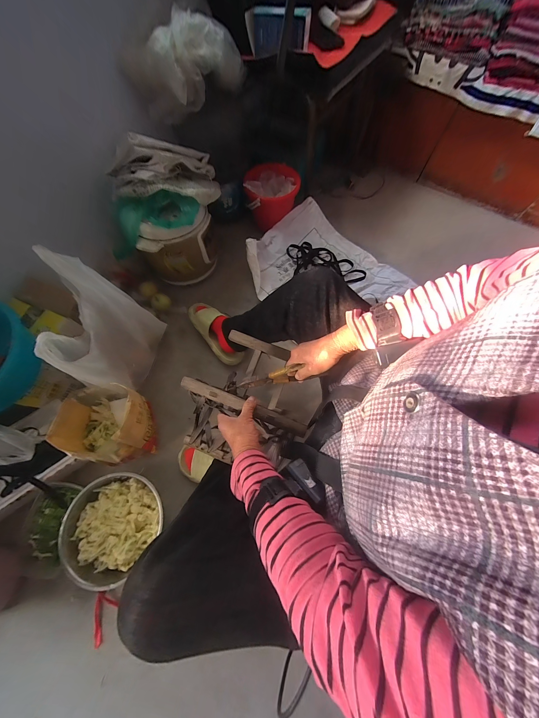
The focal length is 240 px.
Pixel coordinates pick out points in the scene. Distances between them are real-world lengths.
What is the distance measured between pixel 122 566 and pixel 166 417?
374 mm

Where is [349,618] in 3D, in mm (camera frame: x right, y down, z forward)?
(57, 185, 171)

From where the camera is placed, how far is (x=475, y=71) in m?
0.87

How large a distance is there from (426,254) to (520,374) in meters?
1.29

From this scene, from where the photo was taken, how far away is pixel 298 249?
39.64 inches

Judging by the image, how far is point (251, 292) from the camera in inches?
37.20

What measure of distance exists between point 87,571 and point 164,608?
499mm

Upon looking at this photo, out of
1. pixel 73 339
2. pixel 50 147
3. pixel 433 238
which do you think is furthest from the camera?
pixel 433 238

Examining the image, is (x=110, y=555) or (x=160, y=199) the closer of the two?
(x=110, y=555)

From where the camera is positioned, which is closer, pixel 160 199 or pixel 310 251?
pixel 160 199

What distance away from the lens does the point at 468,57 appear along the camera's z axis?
2.811ft

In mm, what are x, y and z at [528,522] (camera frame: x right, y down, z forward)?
(123, 78, 114)

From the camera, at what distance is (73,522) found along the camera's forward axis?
62.0 cm

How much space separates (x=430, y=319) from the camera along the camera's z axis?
0.36 m

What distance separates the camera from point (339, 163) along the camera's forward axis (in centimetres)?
112.7

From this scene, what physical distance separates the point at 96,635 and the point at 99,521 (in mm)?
267

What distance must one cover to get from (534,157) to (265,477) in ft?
4.95

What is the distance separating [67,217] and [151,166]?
374 mm

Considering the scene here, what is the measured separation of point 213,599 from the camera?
0.30 meters

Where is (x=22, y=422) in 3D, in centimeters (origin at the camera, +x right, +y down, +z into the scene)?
(-73.0, 18.9, 70.9)

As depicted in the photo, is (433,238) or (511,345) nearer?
(511,345)

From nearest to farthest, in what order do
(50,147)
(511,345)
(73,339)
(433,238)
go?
(511,345), (73,339), (50,147), (433,238)

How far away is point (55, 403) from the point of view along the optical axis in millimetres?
743
